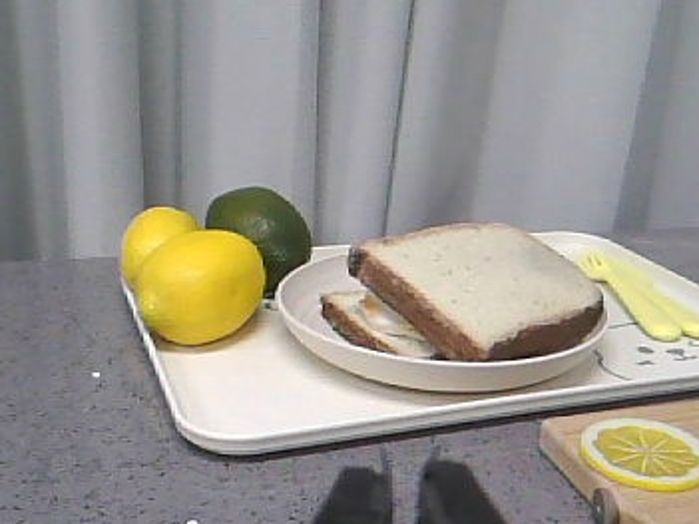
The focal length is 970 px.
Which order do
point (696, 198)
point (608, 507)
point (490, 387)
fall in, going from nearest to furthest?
point (608, 507)
point (490, 387)
point (696, 198)

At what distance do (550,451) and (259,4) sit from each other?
386 mm

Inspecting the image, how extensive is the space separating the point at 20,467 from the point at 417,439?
185 millimetres

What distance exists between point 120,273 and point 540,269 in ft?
0.954

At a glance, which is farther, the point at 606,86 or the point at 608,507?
the point at 606,86

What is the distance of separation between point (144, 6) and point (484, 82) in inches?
10.87

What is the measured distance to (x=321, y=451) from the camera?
0.468 m

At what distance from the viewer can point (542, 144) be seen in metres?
0.835

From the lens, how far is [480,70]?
797mm

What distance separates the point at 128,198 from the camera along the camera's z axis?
72.0 cm

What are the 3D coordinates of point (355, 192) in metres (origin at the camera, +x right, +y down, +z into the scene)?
(0.005, -0.054, 0.763)

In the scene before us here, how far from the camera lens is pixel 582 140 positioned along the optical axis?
0.834 metres

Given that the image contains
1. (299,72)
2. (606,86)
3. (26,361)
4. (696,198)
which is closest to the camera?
(26,361)

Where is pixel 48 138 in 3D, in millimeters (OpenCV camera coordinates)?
(-212, -87, 711)

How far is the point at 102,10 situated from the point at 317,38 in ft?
0.488

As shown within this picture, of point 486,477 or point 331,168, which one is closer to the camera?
point 486,477

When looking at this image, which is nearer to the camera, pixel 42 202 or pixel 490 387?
pixel 490 387

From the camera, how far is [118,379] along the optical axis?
531mm

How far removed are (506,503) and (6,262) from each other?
42.6 cm

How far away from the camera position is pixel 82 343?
57.1cm

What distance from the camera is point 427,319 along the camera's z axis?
20.34 inches

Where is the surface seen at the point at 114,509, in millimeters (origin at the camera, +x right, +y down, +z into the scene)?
(-98, 104, 413)

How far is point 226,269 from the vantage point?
55.7cm
